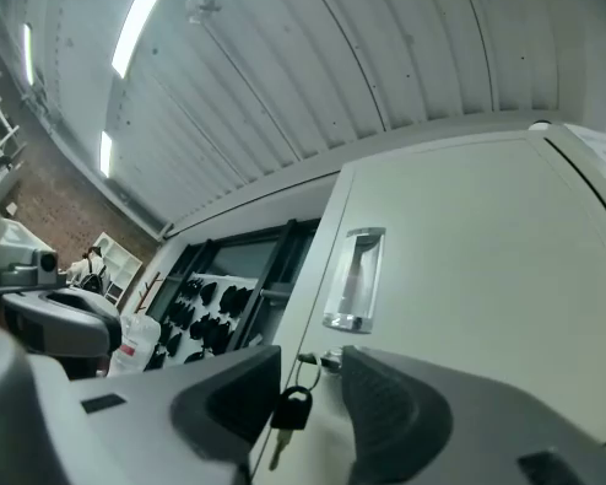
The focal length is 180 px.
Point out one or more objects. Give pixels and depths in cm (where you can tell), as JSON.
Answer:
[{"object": "lock", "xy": [328, 361]}, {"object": "recessed metal handle", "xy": [355, 280], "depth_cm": 15.6}, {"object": "small black key", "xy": [288, 413]}]

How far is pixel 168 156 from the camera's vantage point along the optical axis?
1.943 m

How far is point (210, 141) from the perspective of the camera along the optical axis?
5.313 feet

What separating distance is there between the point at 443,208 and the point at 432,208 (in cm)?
1.1

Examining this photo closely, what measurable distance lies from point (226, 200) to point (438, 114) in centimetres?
222.8

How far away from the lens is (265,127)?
1.355 metres

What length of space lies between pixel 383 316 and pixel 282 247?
142.3cm

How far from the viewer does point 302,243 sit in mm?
1678

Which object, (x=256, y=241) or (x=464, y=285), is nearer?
(x=464, y=285)

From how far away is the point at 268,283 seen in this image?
4.399 feet

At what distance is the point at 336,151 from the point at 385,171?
48.16 inches

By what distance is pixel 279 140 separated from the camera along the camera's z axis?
142.7 cm

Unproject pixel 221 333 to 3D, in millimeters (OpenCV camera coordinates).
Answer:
(-647, 706, 1293)

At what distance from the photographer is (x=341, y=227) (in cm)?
21.2

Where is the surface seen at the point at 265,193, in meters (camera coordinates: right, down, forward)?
(-0.344, -0.453, 1.670)

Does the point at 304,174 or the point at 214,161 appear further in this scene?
the point at 214,161

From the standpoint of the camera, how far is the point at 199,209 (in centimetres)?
271.6

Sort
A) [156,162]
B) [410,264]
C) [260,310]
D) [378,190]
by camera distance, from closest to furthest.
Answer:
1. [410,264]
2. [378,190]
3. [260,310]
4. [156,162]
